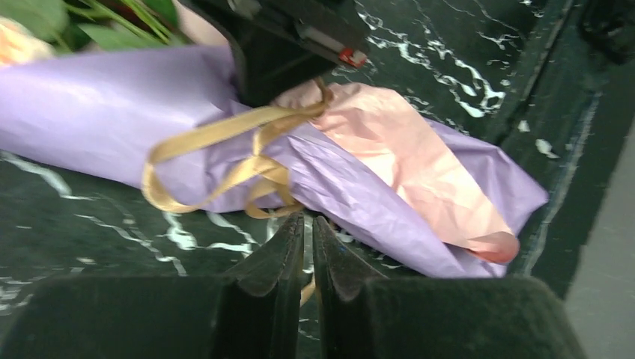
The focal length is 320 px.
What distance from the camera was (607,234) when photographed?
0.32m

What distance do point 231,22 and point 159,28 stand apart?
110mm

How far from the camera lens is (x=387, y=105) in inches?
8.43

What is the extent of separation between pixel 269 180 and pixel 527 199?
20.2 centimetres

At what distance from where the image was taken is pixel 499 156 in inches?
9.75

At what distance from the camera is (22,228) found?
21.3cm

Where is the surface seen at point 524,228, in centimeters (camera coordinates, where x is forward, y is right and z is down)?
(30.4, 20.2, 4.4)

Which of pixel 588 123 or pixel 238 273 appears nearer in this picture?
pixel 238 273

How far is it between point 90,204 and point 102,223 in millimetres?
16

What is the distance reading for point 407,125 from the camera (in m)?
0.22

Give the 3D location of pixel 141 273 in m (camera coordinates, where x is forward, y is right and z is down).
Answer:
(0.227, -0.120, 0.064)

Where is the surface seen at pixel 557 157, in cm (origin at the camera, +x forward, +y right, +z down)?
(31.9, 24.5, -2.5)

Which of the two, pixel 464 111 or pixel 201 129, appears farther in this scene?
pixel 464 111

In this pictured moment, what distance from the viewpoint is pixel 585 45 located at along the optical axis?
0.34 meters

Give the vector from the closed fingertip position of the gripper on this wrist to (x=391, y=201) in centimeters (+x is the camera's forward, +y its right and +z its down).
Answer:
(5.2, 5.2, -0.6)

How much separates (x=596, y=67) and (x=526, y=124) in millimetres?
112

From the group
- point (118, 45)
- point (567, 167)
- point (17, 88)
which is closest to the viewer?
point (17, 88)

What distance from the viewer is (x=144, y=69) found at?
0.602 ft

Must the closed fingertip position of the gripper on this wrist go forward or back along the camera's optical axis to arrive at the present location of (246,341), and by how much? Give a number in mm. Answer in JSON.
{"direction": "back", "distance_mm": 98}

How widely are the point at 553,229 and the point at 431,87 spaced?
18.3 centimetres

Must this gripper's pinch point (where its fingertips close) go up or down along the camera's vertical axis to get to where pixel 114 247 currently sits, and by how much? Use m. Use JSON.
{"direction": "down", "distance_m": 0.028}

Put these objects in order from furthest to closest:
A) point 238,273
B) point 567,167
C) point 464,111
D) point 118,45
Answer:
point 567,167 > point 464,111 > point 118,45 > point 238,273

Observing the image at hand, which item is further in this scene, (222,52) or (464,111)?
(464,111)

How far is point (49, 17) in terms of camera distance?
0.580 feet

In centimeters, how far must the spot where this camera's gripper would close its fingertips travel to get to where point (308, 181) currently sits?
5.2

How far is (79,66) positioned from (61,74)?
10mm

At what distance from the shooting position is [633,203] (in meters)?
0.33
